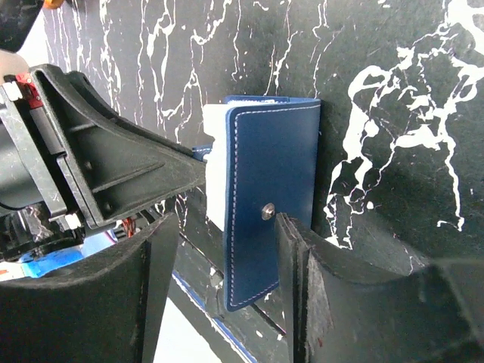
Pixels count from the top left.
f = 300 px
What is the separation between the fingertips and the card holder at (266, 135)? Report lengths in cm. 4.5 centimeters
